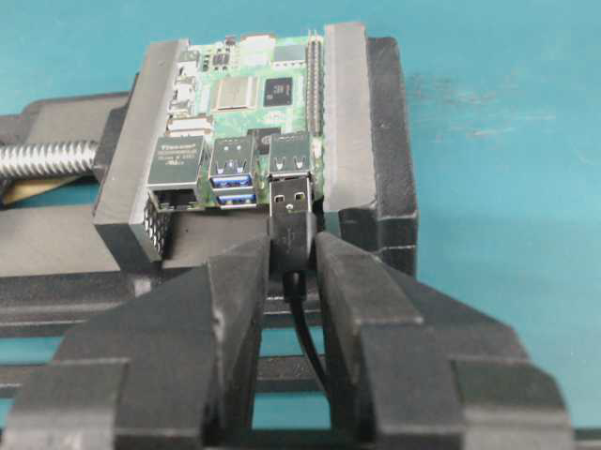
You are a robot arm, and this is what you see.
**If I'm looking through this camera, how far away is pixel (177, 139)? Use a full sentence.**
The camera is separated from pixel (177, 139) by 21.1 cm.

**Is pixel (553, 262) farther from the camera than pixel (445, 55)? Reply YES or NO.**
NO.

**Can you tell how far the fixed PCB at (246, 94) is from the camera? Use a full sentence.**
The camera is separated from the fixed PCB at (246, 94) by 24.2 cm.

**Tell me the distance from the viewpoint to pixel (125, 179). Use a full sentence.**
Pixel (125, 179) is at a depth of 21.8 cm.

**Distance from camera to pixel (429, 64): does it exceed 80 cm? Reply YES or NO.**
NO.

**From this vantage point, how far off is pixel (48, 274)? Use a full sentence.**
Seen from the camera, pixel (48, 274) lies at a depth of 23.3 cm.

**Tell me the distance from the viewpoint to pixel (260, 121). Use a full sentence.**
Looking through the camera, pixel (260, 121) is about 23.2 cm away.

